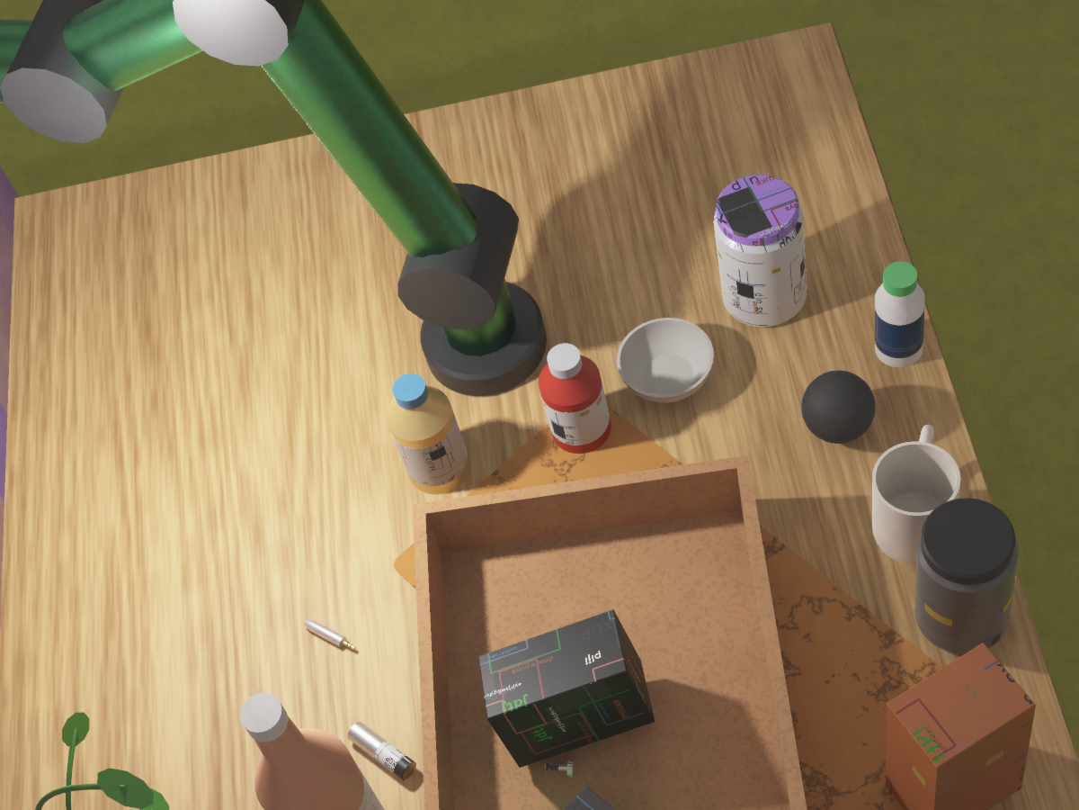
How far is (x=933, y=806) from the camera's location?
1378 millimetres

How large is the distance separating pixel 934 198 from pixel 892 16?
37.7 centimetres

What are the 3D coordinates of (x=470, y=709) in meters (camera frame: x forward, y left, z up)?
(1.573, 0.060, -0.264)

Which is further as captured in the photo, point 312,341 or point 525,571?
point 312,341

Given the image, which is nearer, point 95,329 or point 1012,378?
point 95,329

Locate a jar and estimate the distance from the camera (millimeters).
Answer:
(965, 575), 1425 millimeters

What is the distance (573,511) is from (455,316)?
0.212m

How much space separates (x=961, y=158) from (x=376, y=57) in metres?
0.968

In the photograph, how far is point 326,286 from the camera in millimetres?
1867

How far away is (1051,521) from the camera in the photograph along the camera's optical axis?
2331 millimetres

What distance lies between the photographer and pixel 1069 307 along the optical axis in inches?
98.75

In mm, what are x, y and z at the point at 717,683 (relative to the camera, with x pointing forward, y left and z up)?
(1551, -152, -238)

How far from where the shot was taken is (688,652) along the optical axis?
1571 mm

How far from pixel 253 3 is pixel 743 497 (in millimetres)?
582

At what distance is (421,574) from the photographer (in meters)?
1.572

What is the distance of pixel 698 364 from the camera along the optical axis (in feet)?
5.682

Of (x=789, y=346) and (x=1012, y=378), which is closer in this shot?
(x=789, y=346)

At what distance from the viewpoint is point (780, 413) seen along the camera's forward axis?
1697mm
